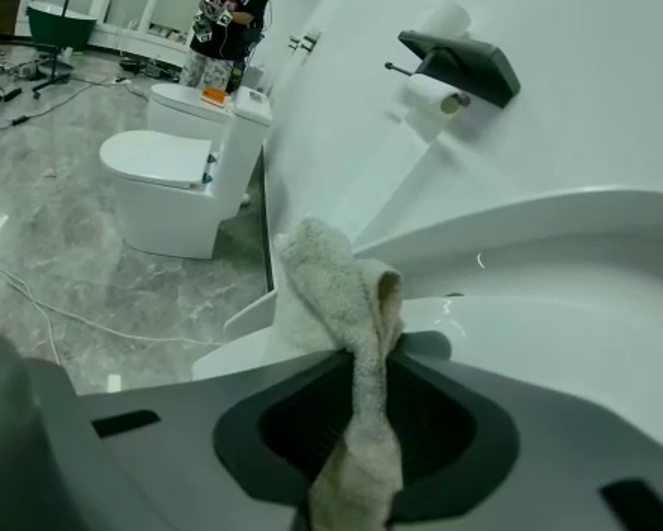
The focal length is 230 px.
How far are the cloth @ column 349, row 313 and the point at column 372, row 97 from each other in cm?
Answer: 68.7
Estimate depth: the cloth @ column 349, row 313. In cm, please.
Answer: 10.5
Which has the lower depth value, the point at column 366, row 433 or the point at column 445, row 41?
Answer: point at column 366, row 433
closer one? the point at column 372, row 97 / the point at column 266, row 292
Answer: point at column 372, row 97
